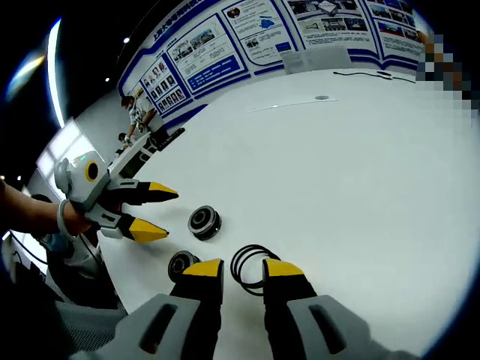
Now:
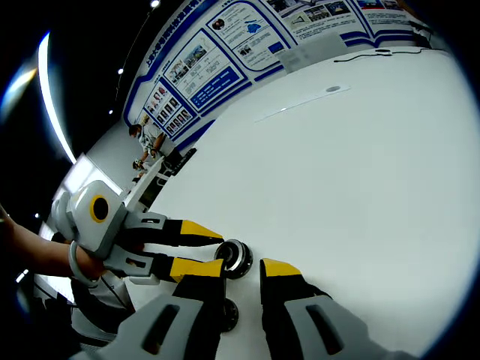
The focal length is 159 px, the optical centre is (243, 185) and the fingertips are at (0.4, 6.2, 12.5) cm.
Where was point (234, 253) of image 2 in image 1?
[205, 217]
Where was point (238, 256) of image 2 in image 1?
[208, 220]
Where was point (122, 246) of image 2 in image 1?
[101, 205]
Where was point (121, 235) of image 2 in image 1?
[102, 196]
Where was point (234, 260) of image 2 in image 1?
[204, 223]
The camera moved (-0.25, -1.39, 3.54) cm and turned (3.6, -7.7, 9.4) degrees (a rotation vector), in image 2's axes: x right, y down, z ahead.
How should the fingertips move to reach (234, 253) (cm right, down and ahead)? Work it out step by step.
Same point in image 1: (205, 217)
Lens distortion: too large to triangulate
Depth ≈ 15.0 cm
Right of the camera ≈ -0.9 cm
Down from the camera ≈ 6.9 cm
Offset = (right, down, depth) − fingertips = (-0.9, 6.9, 15.0) − (0.4, 6.2, 12.5) = (-1.3, 0.7, 2.5) cm
Between the fingers? no
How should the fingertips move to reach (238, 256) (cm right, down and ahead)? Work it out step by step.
Same point in image 1: (208, 220)
Lens distortion: too large to triangulate
Depth ≈ 14.6 cm
Right of the camera ≈ -0.5 cm
Down from the camera ≈ 7.0 cm
Offset = (right, down, depth) − fingertips = (-0.5, 7.0, 14.6) − (0.4, 6.2, 12.5) = (-0.9, 0.8, 2.1) cm
Between the fingers? no
